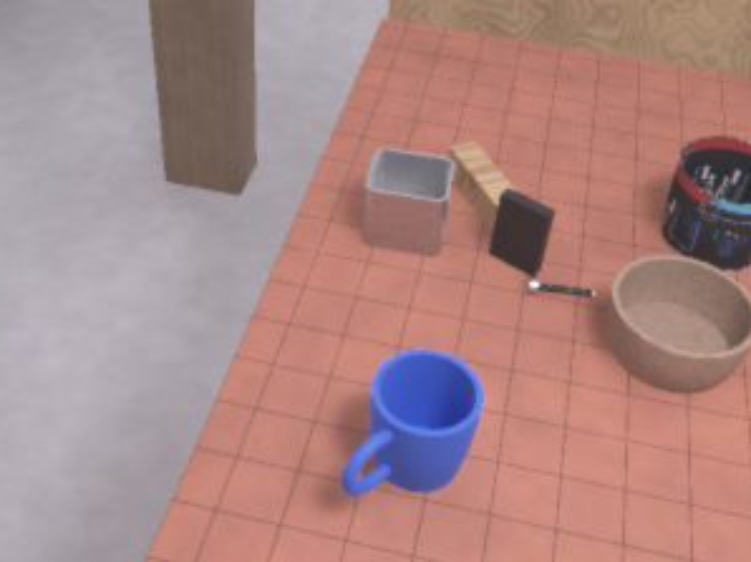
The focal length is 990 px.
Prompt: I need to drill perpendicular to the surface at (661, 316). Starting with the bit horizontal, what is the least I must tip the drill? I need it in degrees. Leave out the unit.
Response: 89

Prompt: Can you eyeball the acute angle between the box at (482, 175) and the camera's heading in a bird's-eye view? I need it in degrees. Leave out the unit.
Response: 27

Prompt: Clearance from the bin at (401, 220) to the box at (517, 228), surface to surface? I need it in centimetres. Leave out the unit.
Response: 4.3

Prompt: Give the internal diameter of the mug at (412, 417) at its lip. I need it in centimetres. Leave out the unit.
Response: 6.7

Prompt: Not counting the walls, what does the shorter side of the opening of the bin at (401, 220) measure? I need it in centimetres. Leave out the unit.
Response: 5.9

